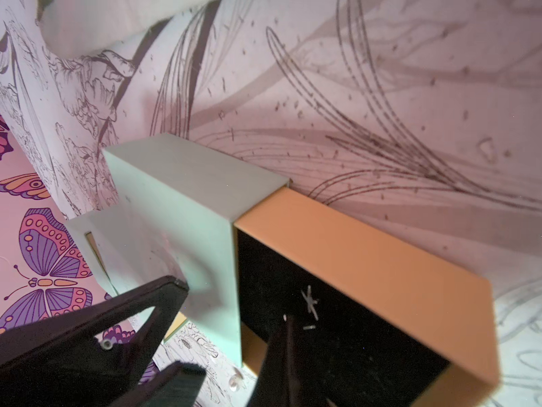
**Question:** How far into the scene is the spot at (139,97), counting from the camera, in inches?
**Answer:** about 5.8 in

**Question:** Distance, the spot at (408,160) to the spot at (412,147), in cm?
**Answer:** about 0.4 cm

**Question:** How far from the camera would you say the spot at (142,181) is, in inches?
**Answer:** about 4.1 in

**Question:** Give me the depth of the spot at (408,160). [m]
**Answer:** about 0.067 m

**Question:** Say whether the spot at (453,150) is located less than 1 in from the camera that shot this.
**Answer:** no

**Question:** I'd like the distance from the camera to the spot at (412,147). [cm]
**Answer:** about 6.5 cm

